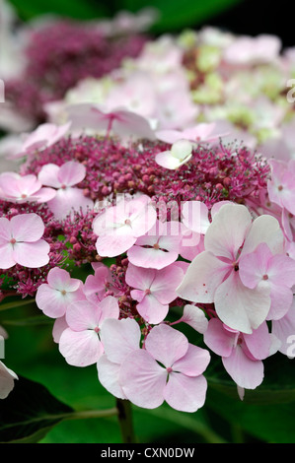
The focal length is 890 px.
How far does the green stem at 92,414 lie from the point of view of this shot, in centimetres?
35.0 centimetres
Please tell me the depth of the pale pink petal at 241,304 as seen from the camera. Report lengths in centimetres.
29.0 centimetres
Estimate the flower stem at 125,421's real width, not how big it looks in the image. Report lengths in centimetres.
0.5 centimetres
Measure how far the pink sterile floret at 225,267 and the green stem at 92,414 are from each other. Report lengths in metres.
0.097 metres
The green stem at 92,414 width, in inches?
0.1 inches
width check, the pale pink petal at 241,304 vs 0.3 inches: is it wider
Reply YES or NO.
YES
